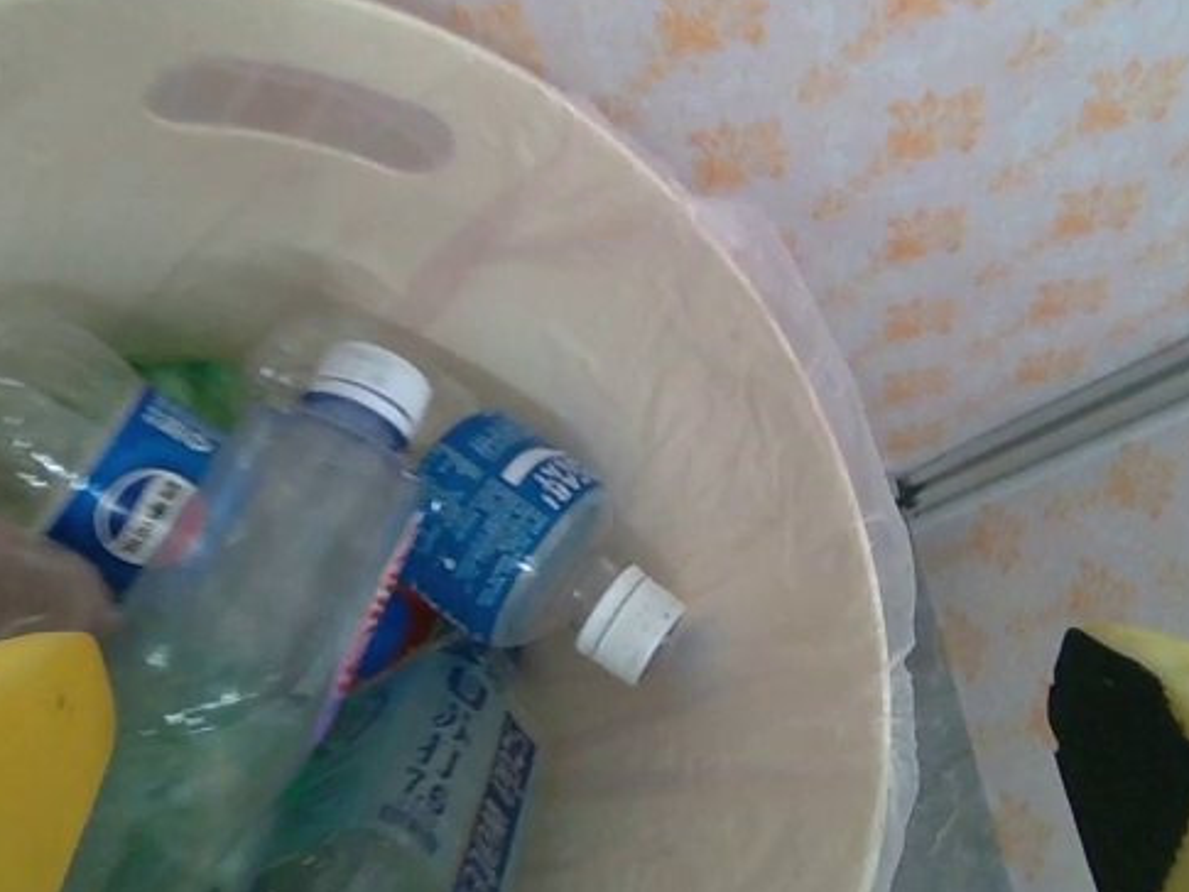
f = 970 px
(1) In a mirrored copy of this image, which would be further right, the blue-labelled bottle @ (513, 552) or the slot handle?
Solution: The slot handle
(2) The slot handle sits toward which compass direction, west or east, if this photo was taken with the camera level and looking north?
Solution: West
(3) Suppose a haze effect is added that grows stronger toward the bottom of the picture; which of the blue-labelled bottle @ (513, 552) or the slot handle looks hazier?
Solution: The blue-labelled bottle
